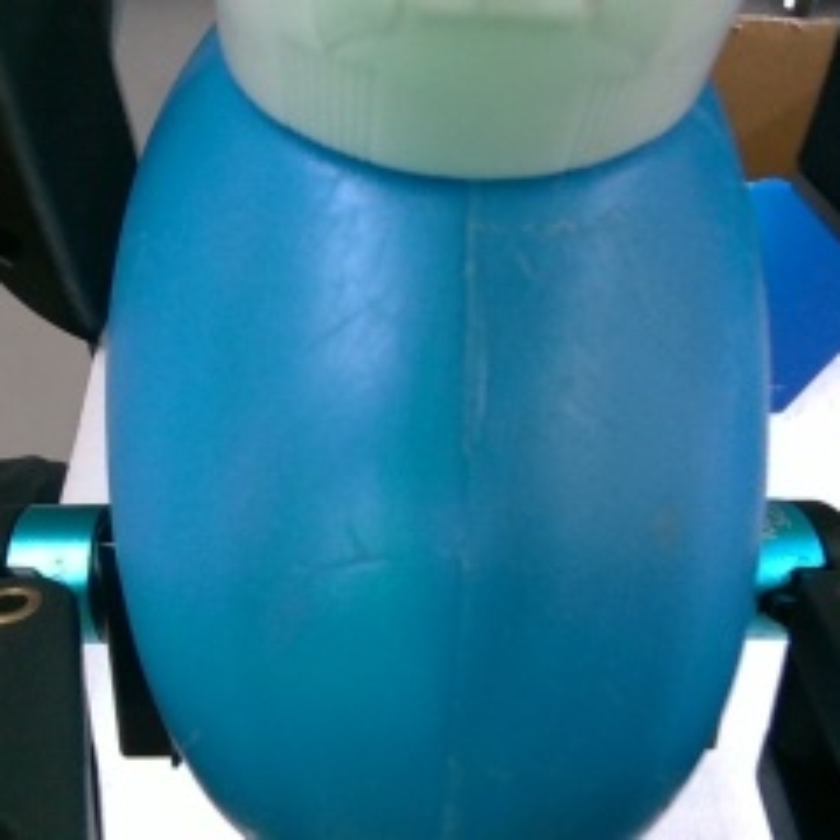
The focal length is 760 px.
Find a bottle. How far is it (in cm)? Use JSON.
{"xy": [439, 351], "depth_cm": 4.1}
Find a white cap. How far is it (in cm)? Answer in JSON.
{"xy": [463, 89], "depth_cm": 3.6}
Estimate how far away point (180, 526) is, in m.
0.048
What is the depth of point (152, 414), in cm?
4.9
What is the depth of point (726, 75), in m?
0.341
